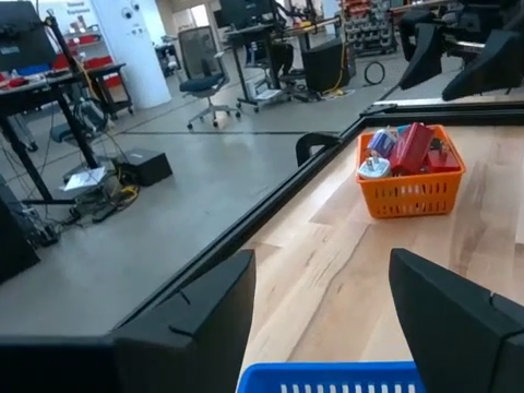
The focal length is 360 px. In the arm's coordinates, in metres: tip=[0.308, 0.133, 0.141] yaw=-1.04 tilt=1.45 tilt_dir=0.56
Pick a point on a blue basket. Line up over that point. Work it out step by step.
Blue basket: at (392, 377)
Where the gripper would land: below the image
Error right in the image: about 0.021 m
Error up in the image: about 0.035 m
Image right, in the arm's axes = (cos(yaw), sin(yaw)) = (cos(-1.04), sin(-1.04)) = (0.506, -0.862)
Image up, in the arm's axes = (-sin(yaw), cos(yaw)) = (0.862, 0.506)
Move = error right * image right + error up * image up = 0.021 * (0.506, -0.862) + 0.035 * (0.862, 0.506) = (0.041, 0.000) m
Target = tip + move = (0.308, 0.133) + (0.041, 0.000) = (0.349, 0.133) m
Length of the move = sqrt(0.041^2 + 0.000^2) = 0.041 m
Lined up before the move (within 0.02 m)? 0.041 >= 0.02, so no
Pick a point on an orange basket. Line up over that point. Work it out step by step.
Orange basket: at (418, 194)
Where the gripper would land: below the image
Error right in the image: about 0.100 m
Error up in the image: about 0.252 m
Image right, in the arm's axes = (cos(yaw), sin(yaw)) = (cos(-1.04), sin(-1.04)) = (0.506, -0.862)
Image up, in the arm's axes = (-sin(yaw), cos(yaw)) = (0.862, 0.506)
Move = error right * image right + error up * image up = 0.100 * (0.506, -0.862) + 0.252 * (0.862, 0.506) = (0.268, 0.041) m
Target = tip + move = (0.308, 0.133) + (0.268, 0.041) = (0.576, 0.174) m
Length of the move = sqrt(0.268^2 + 0.041^2) = 0.271 m
Lined up before the move (within 0.02 m)? 0.271 >= 0.02, so no
